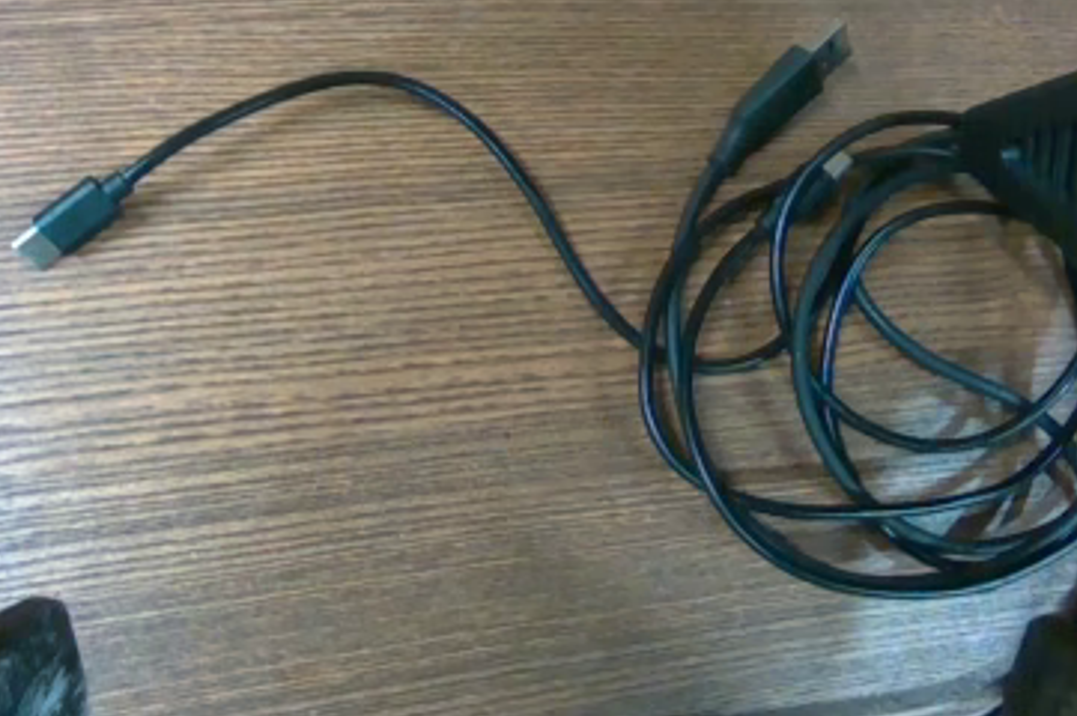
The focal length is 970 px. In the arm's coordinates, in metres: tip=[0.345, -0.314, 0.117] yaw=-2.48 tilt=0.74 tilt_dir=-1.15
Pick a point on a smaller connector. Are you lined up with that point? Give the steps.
Smaller connector: at (82, 213)
Where the gripper would land if lowered straight down: (426, 613)
Gap right in the image ≈ -0.080 m
Gap up in the image ≈ 0.083 m
Image right, in the arm's axes = (cos(yaw), sin(yaw)) = (cos(-2.48), sin(-2.48)) = (-0.789, -0.614)
Image up, in the arm's axes = (-sin(yaw), cos(yaw)) = (0.614, -0.789)
Move = gap right · image right + gap up · image up = -0.080 · (-0.789, -0.614) + 0.083 · (0.614, -0.789) = (0.114, -0.016) m
New position = tip + move = (0.345, -0.314) + (0.114, -0.016) = (0.459, -0.330) m
Distance to move = √(0.114² + (-0.016)²) = 0.115 m
Lined up (within 0.02 m)? 0.115 ≥ 0.02, so no
